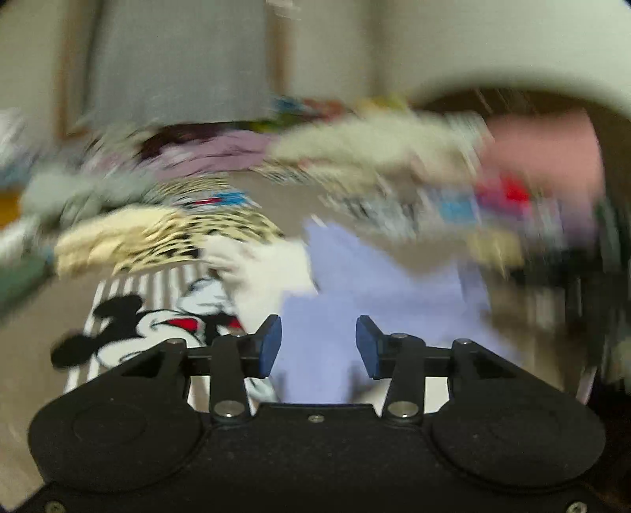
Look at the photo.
d_depth(the pale yellow folded garment at 111,237, the brown cartoon blanket at 130,336) - 15.9cm
depth reading for the surface at 118,163 - 107.0cm
the surface at 410,220 camera distance - 59.7cm
distance camera to the surface at 292,235 - 50.0cm
